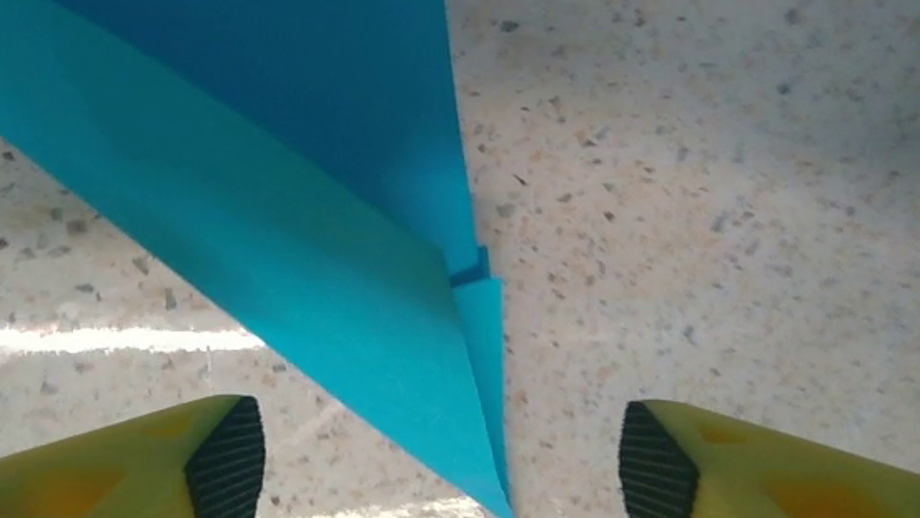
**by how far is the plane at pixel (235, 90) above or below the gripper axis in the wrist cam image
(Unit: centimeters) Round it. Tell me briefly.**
A correction of 4 centimetres up.

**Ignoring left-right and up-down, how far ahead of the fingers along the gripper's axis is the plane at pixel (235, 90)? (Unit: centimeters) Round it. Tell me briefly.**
3 centimetres more.

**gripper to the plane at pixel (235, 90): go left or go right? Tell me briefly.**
That's left.

